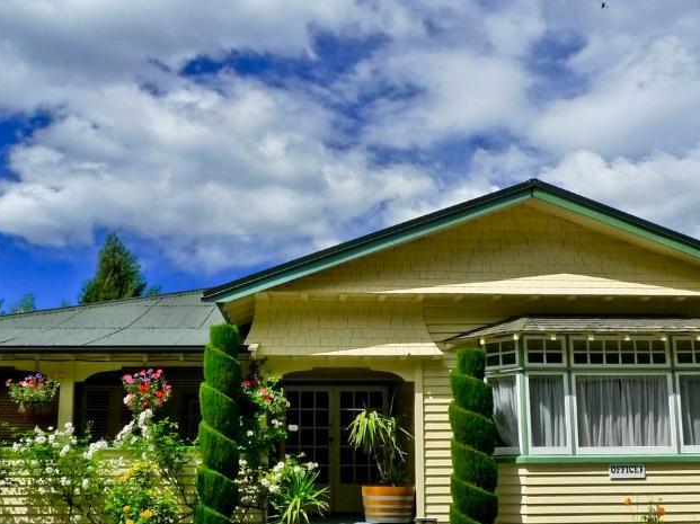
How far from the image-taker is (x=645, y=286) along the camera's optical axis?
453 inches

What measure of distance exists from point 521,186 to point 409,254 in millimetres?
1822

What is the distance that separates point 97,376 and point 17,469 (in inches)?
123

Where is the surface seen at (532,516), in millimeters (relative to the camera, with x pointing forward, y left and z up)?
(10395, -2391, -3334)

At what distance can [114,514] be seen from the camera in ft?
32.5

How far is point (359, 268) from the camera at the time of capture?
11.5 m

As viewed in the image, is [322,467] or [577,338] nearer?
[577,338]

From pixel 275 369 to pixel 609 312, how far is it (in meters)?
4.91

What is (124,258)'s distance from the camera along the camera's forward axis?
3230 cm

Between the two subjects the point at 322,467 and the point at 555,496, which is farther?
the point at 322,467

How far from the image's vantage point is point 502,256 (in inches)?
461

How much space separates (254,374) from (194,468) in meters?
1.49

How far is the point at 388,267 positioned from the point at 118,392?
17.4 feet

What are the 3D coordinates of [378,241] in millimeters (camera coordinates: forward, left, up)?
(11248, -394, 275)

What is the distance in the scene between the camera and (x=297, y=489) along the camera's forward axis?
33.5 feet

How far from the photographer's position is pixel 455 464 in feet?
34.0

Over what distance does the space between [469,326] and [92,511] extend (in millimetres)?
5771

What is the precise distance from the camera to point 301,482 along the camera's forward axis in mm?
10263

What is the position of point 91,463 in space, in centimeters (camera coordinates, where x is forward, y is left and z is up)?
(1043, 336, -263)

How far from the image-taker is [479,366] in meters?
10.7
